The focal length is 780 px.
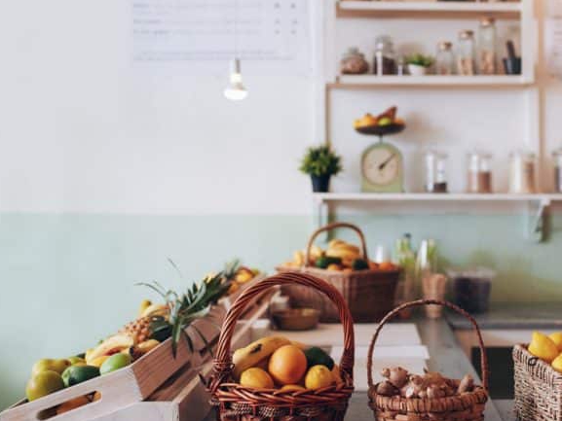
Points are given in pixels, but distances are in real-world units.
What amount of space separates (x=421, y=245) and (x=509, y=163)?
573mm

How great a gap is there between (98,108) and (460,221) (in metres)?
1.82

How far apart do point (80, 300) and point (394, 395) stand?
102 inches

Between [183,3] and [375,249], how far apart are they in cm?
150

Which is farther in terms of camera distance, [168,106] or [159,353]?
[168,106]

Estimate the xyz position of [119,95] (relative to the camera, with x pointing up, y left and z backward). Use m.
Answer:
(0.55, 0.77, -3.82)

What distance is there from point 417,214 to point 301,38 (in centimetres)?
101

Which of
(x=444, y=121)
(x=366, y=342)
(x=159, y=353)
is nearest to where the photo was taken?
(x=159, y=353)

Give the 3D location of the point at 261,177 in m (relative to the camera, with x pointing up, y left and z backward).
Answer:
(0.16, 0.09, -3.77)

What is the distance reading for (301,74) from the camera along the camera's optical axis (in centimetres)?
375

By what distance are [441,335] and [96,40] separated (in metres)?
2.17

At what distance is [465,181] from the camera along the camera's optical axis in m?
3.68

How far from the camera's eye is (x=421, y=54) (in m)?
3.55

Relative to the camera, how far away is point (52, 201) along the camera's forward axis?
3.87m

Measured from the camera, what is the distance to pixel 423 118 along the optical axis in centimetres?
370

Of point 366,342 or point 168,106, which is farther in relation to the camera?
point 168,106

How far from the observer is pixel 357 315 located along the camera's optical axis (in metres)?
3.14

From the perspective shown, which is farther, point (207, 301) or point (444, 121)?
point (444, 121)

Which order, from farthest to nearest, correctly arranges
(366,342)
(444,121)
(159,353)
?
(444,121) > (366,342) > (159,353)

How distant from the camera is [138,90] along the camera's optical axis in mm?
3811

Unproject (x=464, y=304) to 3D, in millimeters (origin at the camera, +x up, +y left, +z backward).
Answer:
(-418, -809, -3389)

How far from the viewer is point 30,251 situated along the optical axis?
3.89 meters

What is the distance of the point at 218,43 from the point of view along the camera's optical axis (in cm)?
377
